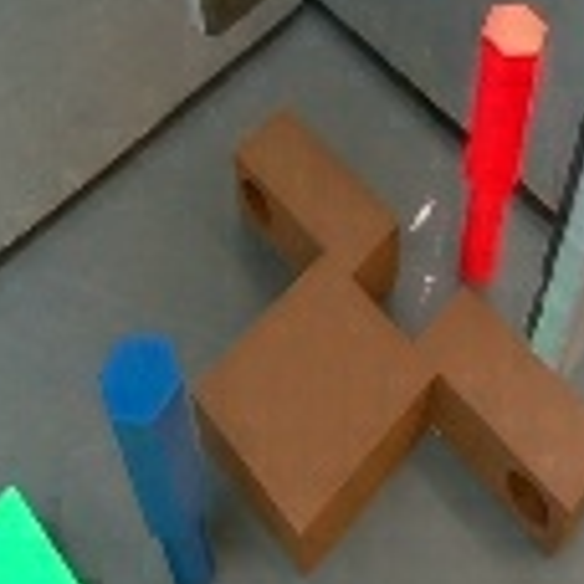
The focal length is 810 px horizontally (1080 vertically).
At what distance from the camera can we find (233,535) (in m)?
0.300

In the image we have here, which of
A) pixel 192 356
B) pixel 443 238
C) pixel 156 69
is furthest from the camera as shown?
pixel 156 69

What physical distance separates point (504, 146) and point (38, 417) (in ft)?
0.654

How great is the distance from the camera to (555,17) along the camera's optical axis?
1.175ft

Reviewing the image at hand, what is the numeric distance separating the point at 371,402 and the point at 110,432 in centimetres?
10.7

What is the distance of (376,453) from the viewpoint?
0.938 ft

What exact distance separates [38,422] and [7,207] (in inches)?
3.06

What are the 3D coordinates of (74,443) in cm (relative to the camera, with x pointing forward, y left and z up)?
(32.1, 8.6, -4.5)

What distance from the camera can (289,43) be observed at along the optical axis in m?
0.425

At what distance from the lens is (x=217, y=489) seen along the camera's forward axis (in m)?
0.309

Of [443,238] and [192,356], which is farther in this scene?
[443,238]

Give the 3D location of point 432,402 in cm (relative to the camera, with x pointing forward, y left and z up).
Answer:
(30.5, -5.4, -3.2)

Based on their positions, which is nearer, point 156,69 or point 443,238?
point 443,238

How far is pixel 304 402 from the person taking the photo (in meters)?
0.290

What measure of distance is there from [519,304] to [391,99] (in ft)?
0.358

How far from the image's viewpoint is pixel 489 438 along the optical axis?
286 mm

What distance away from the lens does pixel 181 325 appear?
0.345 m

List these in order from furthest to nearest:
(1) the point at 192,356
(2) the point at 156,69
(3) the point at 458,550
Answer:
(2) the point at 156,69 → (1) the point at 192,356 → (3) the point at 458,550

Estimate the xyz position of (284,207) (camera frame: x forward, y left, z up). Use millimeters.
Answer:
(334, 3, 26)

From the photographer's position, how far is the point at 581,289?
0.412 ft

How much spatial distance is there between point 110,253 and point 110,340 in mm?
36

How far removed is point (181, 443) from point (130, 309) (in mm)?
131

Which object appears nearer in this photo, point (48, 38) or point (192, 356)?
point (192, 356)
